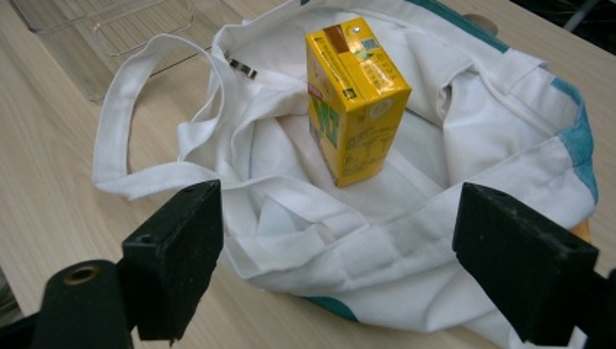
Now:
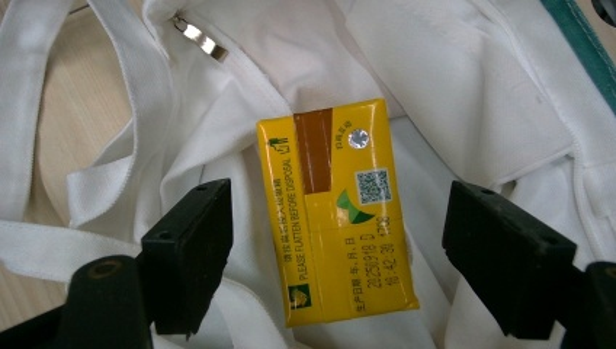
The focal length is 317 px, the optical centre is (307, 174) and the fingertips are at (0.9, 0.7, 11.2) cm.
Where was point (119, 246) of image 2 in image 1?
[211, 173]
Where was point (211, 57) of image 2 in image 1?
[247, 78]
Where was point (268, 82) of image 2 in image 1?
[289, 76]
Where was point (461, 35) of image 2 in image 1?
[393, 36]
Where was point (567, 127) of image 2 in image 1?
[464, 53]
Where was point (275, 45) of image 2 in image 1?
[286, 66]
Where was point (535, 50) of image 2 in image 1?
[433, 30]
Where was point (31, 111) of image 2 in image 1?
[124, 132]
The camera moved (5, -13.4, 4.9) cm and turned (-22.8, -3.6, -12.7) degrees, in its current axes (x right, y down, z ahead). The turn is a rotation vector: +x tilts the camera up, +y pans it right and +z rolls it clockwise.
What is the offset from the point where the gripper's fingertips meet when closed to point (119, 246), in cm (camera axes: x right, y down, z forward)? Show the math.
Match in image 1: (211, 173)
Lens distortion: small
Corrected for the turn = (211, 173) rotated by (22.8, 3.6, 12.7) degrees = (242, 20)
Parallax in y = 20 - 246 = -226 px
Pixels from centre = 20 - 174 = -154 px
Depth = (focal length × move down - pixels from centre × move ahead) / parallax = (317 × (-13.4) - (-154) × 4.9) / (-226) = (-4247.8 - (-754.6)) / (-226) = -3493.2 / (-226) = 15.5 cm
Right of the camera = (x - centre x) × depth / focal length = (119 - 307) × 15.5 / 317 = -9.2 cm
Down from the camera = (y - centre y) × depth / focal length = (246 - 174) × 15.5 / 317 = 3.5 cm
Offset = (right, down, depth) - fingertips = (-9.2, 3.5, 15.5) - (0.9, 0.7, 11.2) = (-10.1, 2.8, 4.3) cm
Between the fingers? no
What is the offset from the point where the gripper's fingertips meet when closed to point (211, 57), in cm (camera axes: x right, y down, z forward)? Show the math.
Match in image 1: (247, 78)
Lens distortion: small
Corrected for the turn = (247, 78) rotated by (22.8, 3.6, 12.7) degrees = (299, -98)
Parallax in y = -98 - 57 = -155 px
Pixels from centre = -98 - 174 = -272 px
Depth = (focal length × move down - pixels from centre × move ahead) / parallax = (317 × (-13.4) - (-272) × 4.9) / (-155) = (-4247.8 - (-1332.8)) / (-155) = -2915 / (-155) = 18.8 cm
Right of the camera = (x - centre x) × depth / focal length = (211 - 307) × 18.8 / 317 = -5.7 cm
Down from the camera = (y - centre y) × depth / focal length = (57 - 174) × 18.8 / 317 = -6.9 cm
Offset = (right, down, depth) - fingertips = (-5.7, -6.9, 18.8) - (0.9, 0.7, 11.2) = (-6.6, -7.6, 7.6) cm
Between the fingers? no
